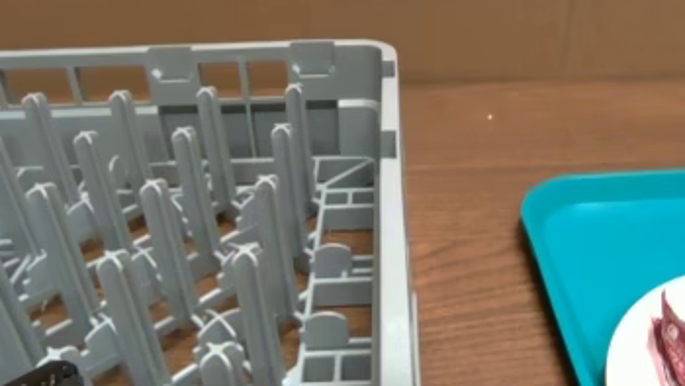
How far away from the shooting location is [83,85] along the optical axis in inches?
17.90

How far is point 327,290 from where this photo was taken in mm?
348

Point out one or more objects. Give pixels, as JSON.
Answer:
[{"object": "rack wall", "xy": [392, 210]}]

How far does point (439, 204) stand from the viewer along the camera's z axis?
436 millimetres

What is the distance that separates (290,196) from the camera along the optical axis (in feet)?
1.157

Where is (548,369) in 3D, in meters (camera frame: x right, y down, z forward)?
(0.101, 0.086, 0.306)

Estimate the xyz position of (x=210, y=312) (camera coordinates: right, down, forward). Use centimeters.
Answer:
(-6.9, 6.3, 34.6)

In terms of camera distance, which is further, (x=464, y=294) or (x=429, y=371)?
(x=464, y=294)

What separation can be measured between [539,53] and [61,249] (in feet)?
1.485

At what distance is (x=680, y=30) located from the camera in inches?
22.46

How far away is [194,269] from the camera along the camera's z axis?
0.375 meters

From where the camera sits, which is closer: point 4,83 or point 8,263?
point 8,263

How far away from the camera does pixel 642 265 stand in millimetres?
360

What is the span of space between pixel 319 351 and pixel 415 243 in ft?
0.361

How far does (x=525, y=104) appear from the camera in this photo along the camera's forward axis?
556mm

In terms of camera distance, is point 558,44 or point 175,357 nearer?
point 175,357

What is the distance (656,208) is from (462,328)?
0.172m

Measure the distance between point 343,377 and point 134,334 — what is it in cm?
10.0
